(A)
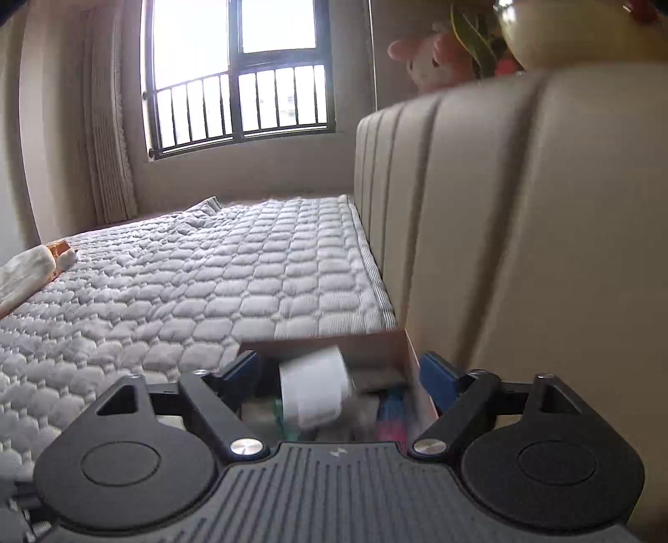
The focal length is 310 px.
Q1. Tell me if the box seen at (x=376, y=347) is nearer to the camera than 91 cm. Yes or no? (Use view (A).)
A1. yes

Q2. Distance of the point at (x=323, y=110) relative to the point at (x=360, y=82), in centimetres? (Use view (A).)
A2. around 32.2 cm

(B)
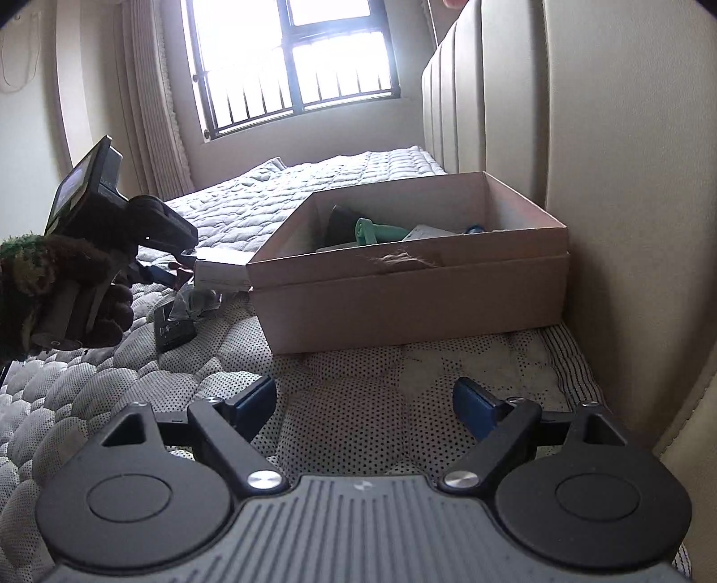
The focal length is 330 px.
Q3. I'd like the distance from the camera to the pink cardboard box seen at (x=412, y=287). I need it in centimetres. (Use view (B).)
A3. around 19.2 cm

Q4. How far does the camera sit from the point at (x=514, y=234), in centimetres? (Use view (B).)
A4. around 17.2 cm

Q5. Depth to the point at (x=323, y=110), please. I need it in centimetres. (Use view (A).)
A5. around 190.8 cm

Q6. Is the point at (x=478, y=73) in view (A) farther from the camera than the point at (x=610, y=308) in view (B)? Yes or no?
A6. yes

